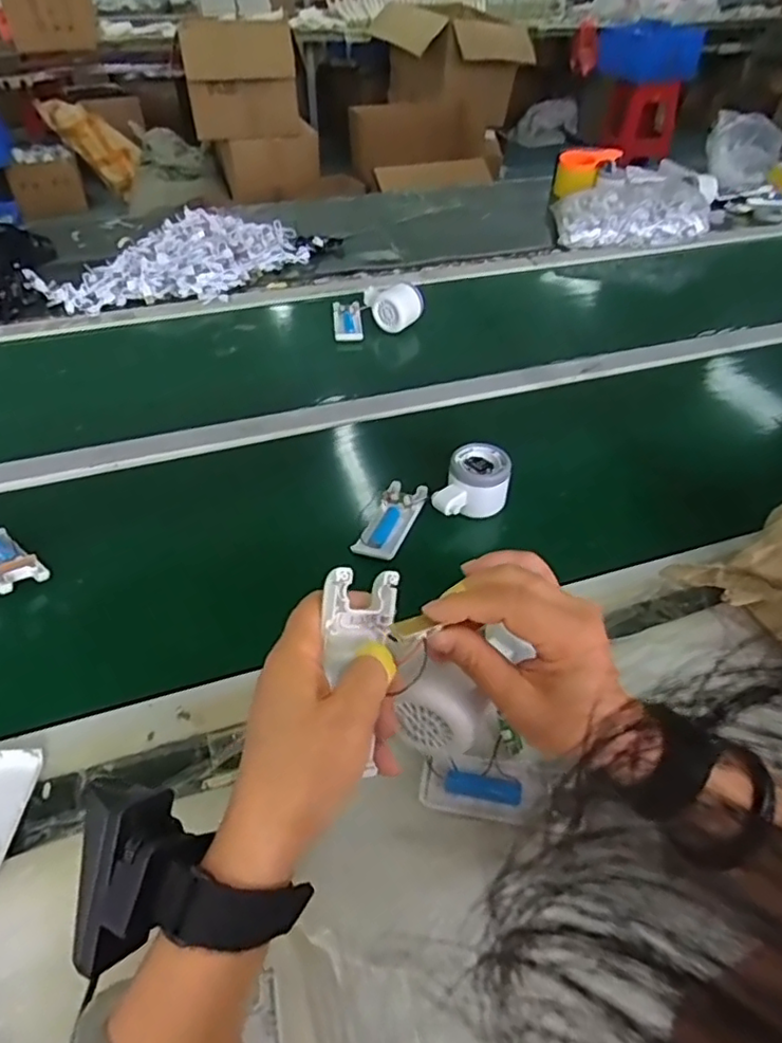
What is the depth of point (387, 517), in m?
0.606
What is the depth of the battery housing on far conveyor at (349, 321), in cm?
92.0
